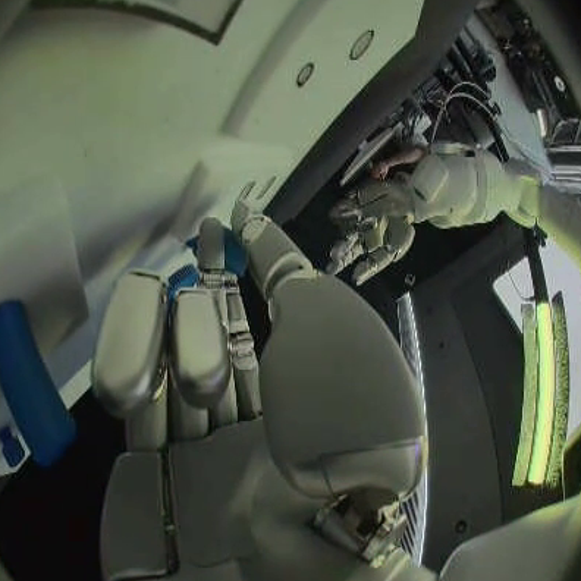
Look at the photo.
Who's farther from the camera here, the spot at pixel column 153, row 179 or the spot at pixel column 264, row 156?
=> The spot at pixel column 264, row 156.
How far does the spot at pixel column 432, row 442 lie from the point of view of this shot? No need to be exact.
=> Around 1.20 m.
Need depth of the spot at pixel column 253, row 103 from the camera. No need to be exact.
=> Around 0.07 m.
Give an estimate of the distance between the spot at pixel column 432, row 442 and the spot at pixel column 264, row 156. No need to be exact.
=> Around 1.92 m.
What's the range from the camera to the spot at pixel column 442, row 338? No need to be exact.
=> Around 1.78 m.
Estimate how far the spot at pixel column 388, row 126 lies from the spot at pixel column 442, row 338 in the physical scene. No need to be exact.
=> Around 1.75 m.
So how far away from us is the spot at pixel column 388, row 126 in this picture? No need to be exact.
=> Around 1.10 m.
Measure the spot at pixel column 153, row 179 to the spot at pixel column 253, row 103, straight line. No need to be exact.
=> Around 0.05 m.
